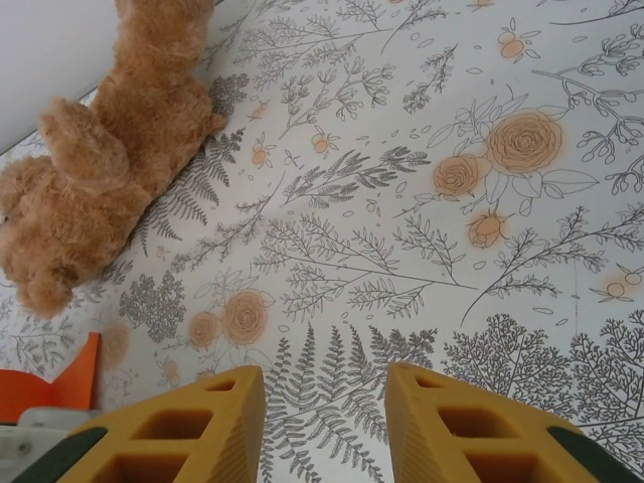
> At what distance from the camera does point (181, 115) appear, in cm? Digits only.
31.3
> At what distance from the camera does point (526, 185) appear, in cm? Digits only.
22.2
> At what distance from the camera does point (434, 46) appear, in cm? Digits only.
27.5
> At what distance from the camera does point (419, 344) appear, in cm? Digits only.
22.7
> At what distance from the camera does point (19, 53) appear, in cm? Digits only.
47.6
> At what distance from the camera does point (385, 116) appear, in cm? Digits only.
27.9
